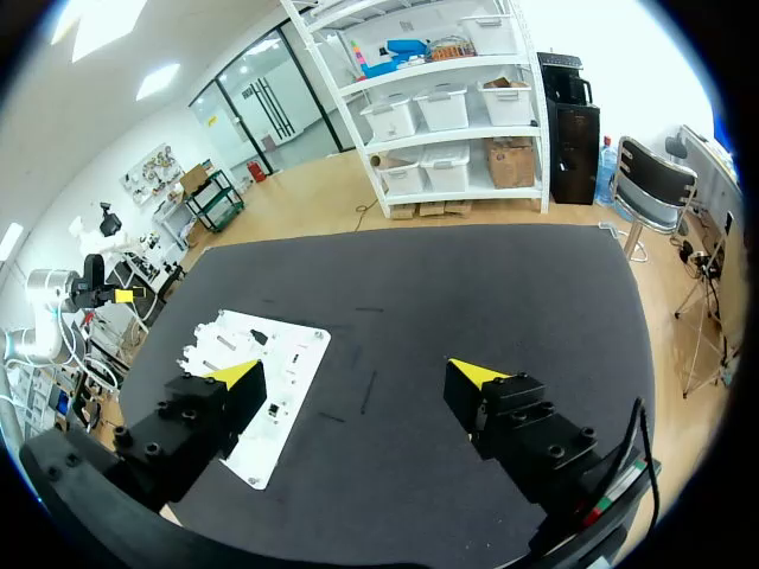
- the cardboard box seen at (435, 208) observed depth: 151.8 cm
